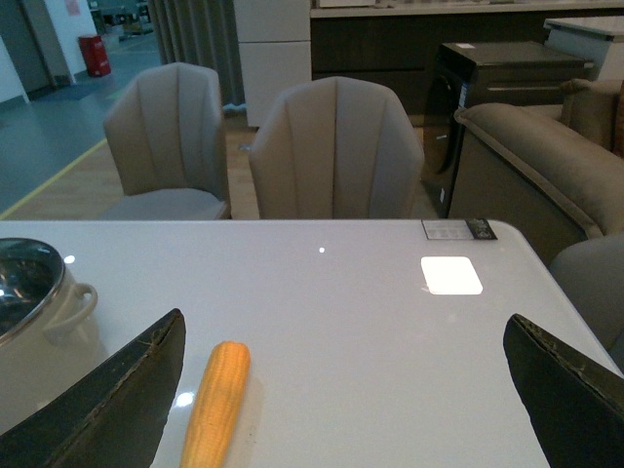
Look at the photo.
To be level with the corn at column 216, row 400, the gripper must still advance 19.2 cm.
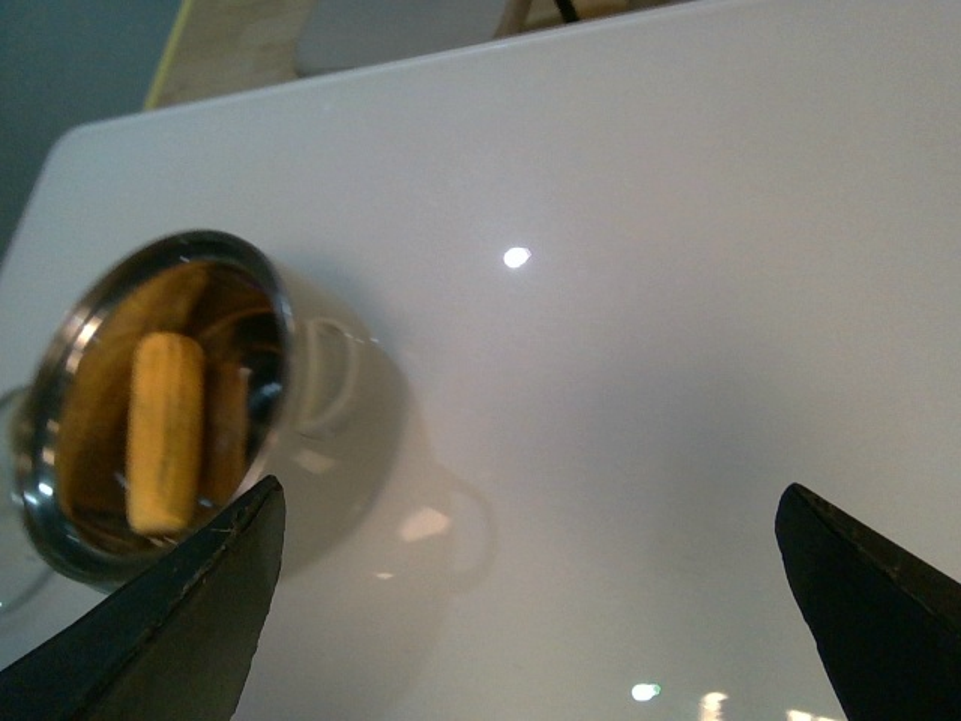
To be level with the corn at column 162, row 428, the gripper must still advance 27.1 cm.
